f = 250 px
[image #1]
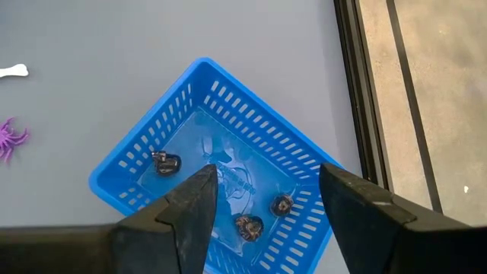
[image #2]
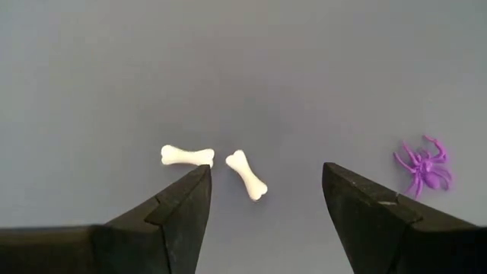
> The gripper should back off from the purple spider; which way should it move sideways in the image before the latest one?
right
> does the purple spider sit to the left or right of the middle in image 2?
right
